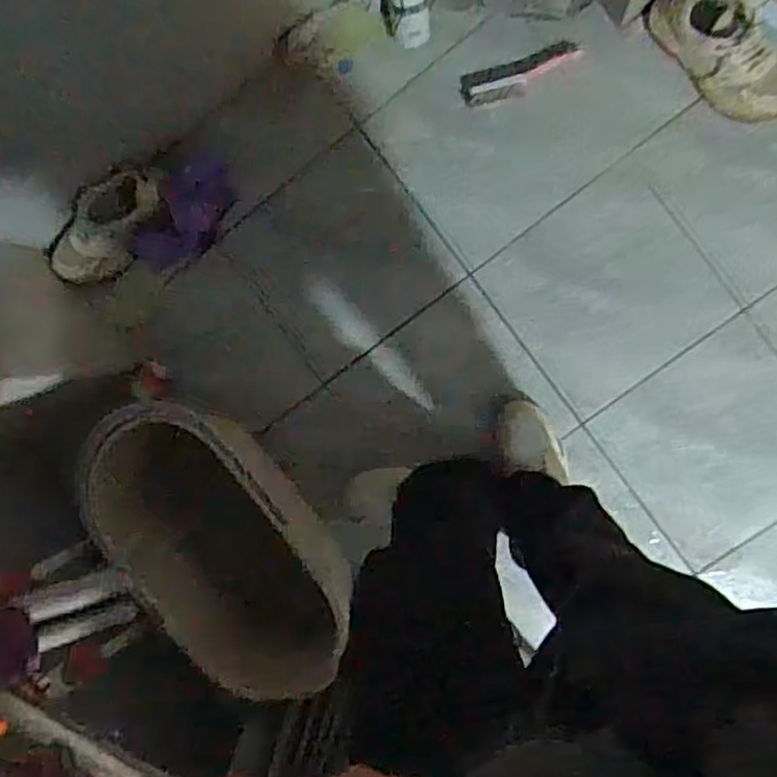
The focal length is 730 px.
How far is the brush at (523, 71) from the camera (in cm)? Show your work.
Edge pixels: (460, 93), (581, 50)
Physical span across the view ≈ 19.8 cm
Span in pixels = √((581 - 460)² + (93 - 50)²) = 128 px
Distance from the camera = focal length · physical span / span in pixels = 730 · 19.8 / 128 = 112.9 cm
